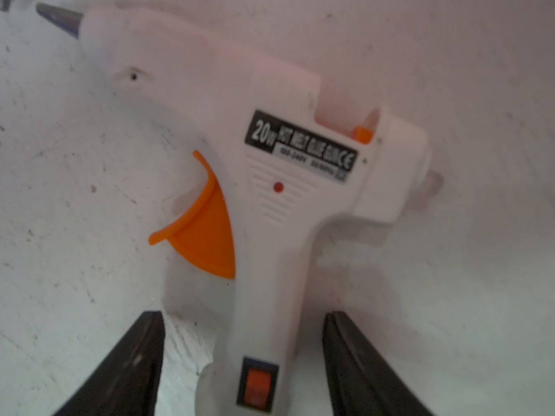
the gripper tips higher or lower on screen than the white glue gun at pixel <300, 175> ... lower
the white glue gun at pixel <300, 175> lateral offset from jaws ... right: 0.014 metres
